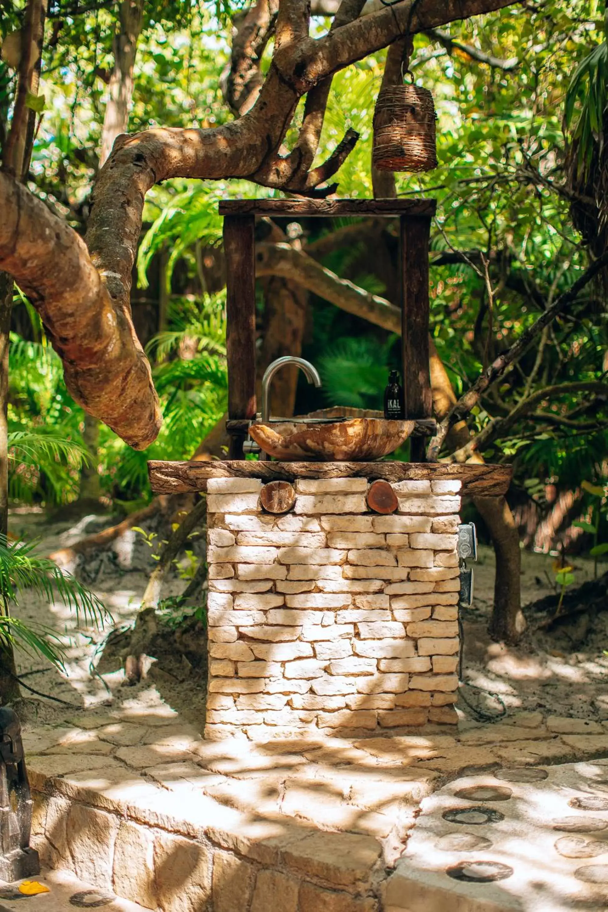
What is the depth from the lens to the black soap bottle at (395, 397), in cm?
518.8
